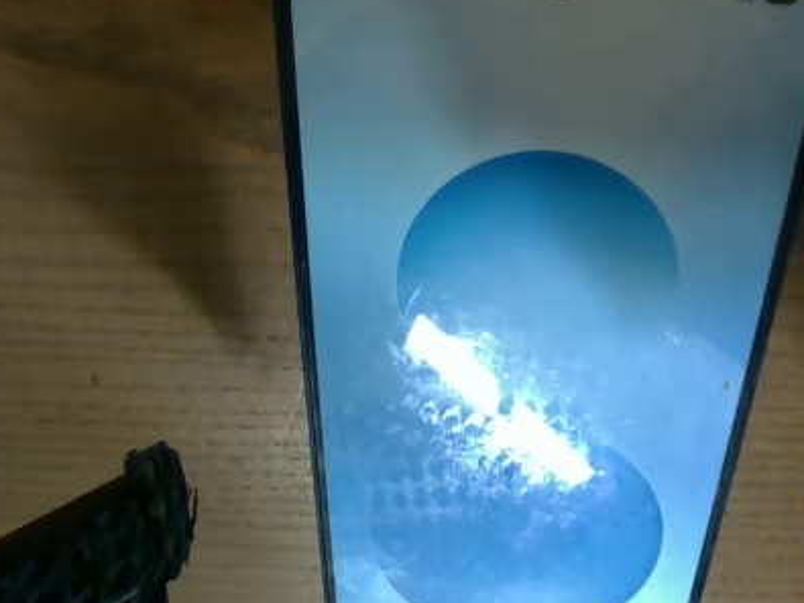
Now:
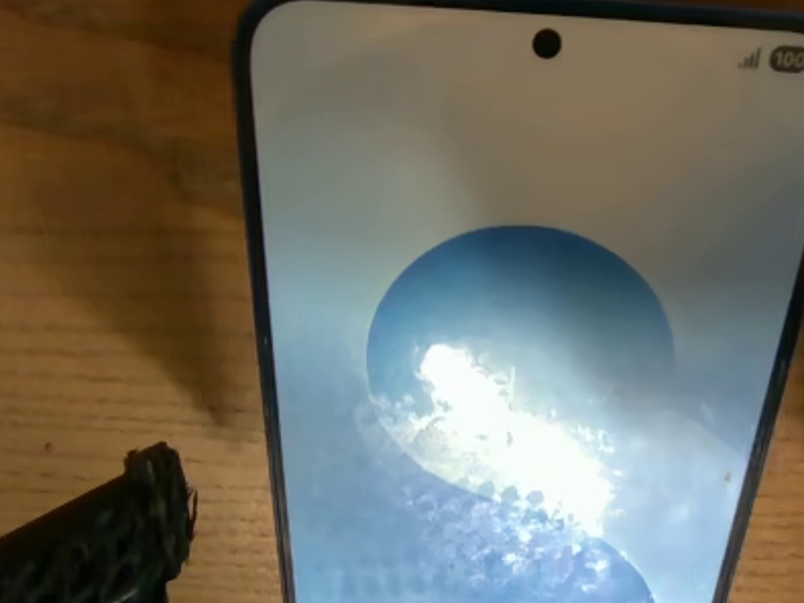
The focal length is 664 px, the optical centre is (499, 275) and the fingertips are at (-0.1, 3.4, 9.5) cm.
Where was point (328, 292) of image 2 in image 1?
[361, 220]
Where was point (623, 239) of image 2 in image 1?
[632, 162]
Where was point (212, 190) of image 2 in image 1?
[251, 127]
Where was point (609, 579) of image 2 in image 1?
[619, 486]
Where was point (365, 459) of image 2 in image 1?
[394, 377]
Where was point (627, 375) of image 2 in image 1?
[635, 292]
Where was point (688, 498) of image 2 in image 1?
[691, 406]
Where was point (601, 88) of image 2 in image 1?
[612, 22]
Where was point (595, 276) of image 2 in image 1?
[608, 198]
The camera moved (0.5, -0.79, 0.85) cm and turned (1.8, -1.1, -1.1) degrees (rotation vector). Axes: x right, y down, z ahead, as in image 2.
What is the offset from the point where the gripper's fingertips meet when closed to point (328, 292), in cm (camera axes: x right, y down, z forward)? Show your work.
In image 1: (361, 220)
Lens distortion: small
With the camera's turn undone = (361, 220) rotated by (-1.8, 1.1, 1.1) degrees = (375, 239)
Disparity in y = 239 - 292 = -53 px
Pixels from centre = 239 - 275 = -36 px
Depth = (focal length * move down - pixels from centre * move ahead) / disparity = (664 * (-0.79) - (-36) * 0.85) / (-53) = (-524.56 - (-30.6)) / (-53) = -493.96 / (-53) = 9.3 cm
Right of the camera = (x - centre x) * depth / focal length = (328 - 499) * 9.3 / 664 = -2.4 cm
Down from the camera = (y - centre y) * depth / focal length = (292 - 275) * 9.3 / 664 = 0.2 cm
Offset = (right, down, depth) - fingertips = (-2.4, 0.2, 9.3) - (-0.1, 3.4, 9.5) = (-2.3, -3.2, -0.2) cm
Would closing now pinch that exact spot? no
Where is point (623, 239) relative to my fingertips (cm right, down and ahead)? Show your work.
In image 1: (632, 162)
Lens distortion: small
With the camera's turn undone = (632, 162) rotated by (-1.8, 1.1, 1.1) degrees = (647, 186)
Disparity in y = 186 - 239 = -53 px
Pixels from centre = 186 - 275 = -89 px
Depth = (focal length * move down - pixels from centre * move ahead) / disparity = (664 * (-0.79) - (-89) * 0.85) / (-53) = (-524.56 - (-75.65)) / (-53) = -448.91 / (-53) = 8.5 cm
Right of the camera = (x - centre x) * depth / focal length = (623 - 499) * 8.5 / 664 = 1.6 cm
Down from the camera = (y - centre y) * depth / focal length = (239 - 275) * 8.5 / 664 = -0.5 cm
Offset = (right, down, depth) - fingertips = (1.6, -0.5, 8.5) - (-0.1, 3.4, 9.5) = (1.7, -3.9, -1.0) cm
Would closing now pinch that exact spot? no
